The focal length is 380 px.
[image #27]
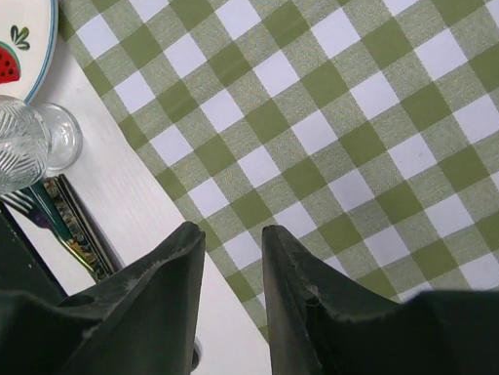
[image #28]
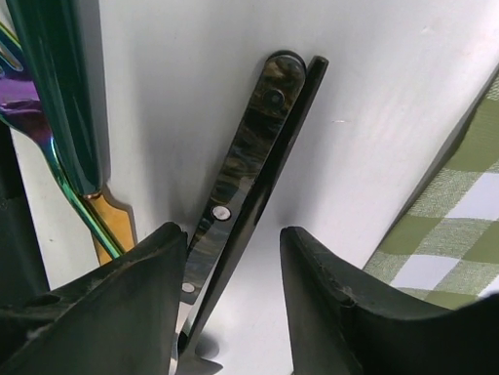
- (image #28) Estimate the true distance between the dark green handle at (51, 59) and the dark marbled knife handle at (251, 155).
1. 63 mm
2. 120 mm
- 1. 63 mm
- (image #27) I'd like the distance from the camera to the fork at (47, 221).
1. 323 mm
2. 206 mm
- 1. 323 mm
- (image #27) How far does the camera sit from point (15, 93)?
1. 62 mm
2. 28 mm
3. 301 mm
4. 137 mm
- 3. 301 mm
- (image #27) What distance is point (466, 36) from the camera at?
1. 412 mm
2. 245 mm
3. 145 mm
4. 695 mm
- 2. 245 mm
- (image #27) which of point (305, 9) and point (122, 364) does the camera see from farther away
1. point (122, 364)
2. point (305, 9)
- 2. point (305, 9)
